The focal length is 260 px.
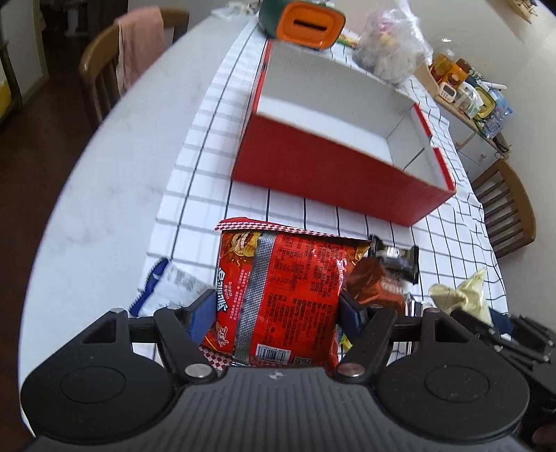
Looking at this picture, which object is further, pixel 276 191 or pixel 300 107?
pixel 300 107

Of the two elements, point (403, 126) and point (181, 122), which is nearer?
point (181, 122)

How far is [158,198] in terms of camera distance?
0.271 metres

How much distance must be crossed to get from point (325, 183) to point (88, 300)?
28.8 centimetres

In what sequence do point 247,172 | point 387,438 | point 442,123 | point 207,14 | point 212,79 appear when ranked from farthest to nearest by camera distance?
point 207,14
point 442,123
point 212,79
point 247,172
point 387,438

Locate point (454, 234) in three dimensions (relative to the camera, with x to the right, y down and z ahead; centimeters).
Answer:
(34.4, 0.5, 41.6)

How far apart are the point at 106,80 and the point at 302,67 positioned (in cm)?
47.6

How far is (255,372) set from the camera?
0.195 ft

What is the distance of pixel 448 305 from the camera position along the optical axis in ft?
0.679

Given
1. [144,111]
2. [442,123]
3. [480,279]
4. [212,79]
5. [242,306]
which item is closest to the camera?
[242,306]

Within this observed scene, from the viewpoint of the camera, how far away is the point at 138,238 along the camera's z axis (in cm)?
24.5

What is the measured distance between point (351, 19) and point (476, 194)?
1.011 metres

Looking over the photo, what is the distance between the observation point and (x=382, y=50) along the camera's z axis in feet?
1.838

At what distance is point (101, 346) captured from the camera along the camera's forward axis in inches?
2.39

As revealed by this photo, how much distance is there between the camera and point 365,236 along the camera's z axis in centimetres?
33.9

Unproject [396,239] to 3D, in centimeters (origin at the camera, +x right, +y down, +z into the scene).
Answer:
(18.0, 1.1, 35.7)

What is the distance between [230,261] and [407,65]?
2.568ft

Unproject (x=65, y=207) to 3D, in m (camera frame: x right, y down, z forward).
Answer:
(-0.242, -0.028, 0.228)

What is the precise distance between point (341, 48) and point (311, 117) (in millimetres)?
501

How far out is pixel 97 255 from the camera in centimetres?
22.2

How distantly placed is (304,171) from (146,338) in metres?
0.240

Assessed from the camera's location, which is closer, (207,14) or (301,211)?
(301,211)

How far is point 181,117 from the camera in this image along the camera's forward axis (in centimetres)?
33.6
